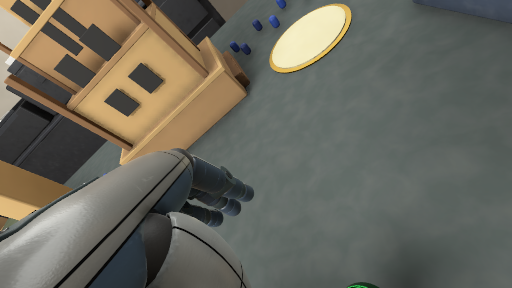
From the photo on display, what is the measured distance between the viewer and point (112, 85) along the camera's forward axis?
0.75m

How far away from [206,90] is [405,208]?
0.63m

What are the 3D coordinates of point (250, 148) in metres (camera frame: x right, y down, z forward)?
(-0.015, 0.012, 0.708)

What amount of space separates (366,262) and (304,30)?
721mm

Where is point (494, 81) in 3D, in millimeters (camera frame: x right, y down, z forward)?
(385, -101, 413)

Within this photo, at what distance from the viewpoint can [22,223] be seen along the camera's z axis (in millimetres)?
61

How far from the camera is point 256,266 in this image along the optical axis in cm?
50.1

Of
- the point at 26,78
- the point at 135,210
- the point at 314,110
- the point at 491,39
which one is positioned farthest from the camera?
the point at 26,78

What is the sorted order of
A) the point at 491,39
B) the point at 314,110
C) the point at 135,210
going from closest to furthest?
the point at 135,210 → the point at 491,39 → the point at 314,110

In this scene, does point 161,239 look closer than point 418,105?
Yes

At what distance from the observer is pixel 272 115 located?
0.73 metres

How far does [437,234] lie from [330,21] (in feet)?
2.15

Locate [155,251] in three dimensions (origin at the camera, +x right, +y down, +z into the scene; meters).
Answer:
(-0.028, 0.030, 0.072)

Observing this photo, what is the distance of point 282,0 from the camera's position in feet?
3.40

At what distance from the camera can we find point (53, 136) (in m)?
2.21

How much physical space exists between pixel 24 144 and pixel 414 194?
3017mm

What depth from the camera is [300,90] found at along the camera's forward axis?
708mm

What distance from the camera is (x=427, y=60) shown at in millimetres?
510

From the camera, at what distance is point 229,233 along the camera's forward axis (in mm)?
590

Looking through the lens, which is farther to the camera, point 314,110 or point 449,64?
point 314,110

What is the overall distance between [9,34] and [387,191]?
11.829 feet

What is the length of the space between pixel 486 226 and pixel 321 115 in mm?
359

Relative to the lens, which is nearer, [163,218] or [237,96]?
[163,218]
